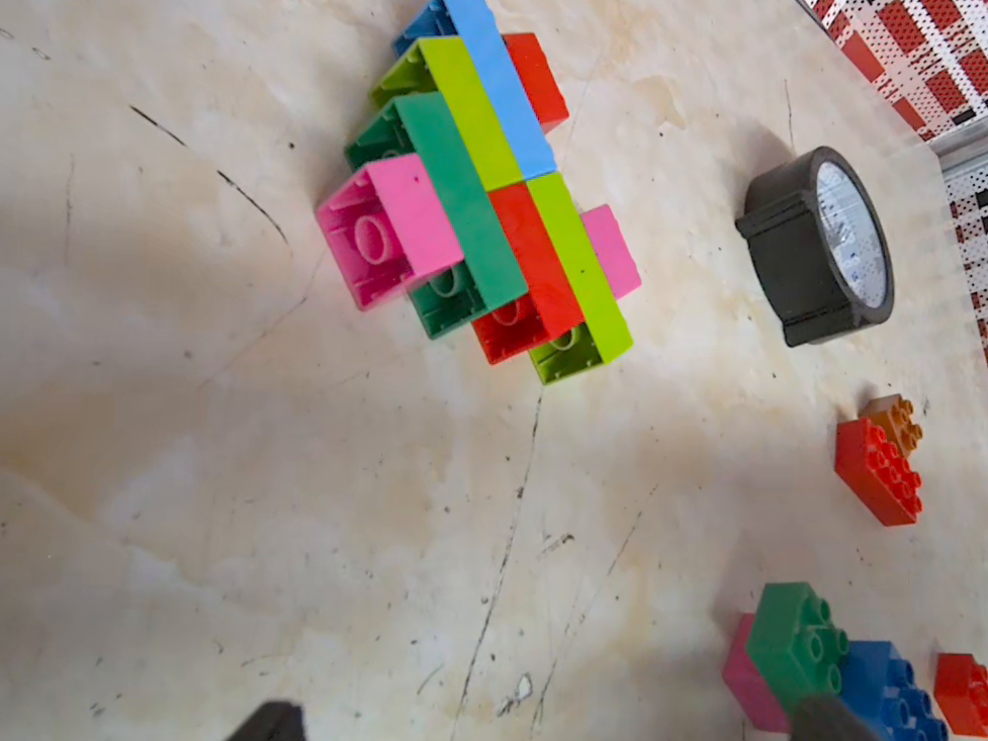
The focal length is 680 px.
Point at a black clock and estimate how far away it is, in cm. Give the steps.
Pixel: (819, 248)
Endpoints: (783, 164), (853, 332)
Span in the image = √((853 − 783)² + (332 − 164)²) = 182 px
Physical span ≈ 9.9 cm
Depth = focal length × physical span ÷ span in the image = 680 × 9.9 ÷ 182 = 37.0 cm
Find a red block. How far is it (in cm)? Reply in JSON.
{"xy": [878, 474], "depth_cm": 39.2}
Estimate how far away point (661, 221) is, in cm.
33.8
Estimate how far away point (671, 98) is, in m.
0.376
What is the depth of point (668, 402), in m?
0.303
